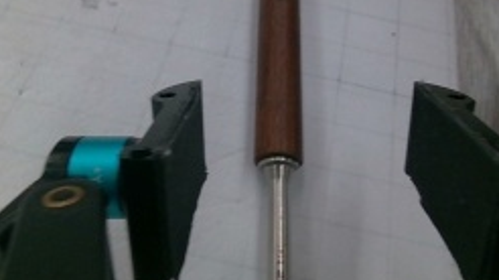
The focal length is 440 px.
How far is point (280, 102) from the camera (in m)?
0.156
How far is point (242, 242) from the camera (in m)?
0.145
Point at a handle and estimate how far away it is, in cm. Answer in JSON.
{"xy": [280, 92], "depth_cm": 15.8}
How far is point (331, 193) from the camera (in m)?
0.157
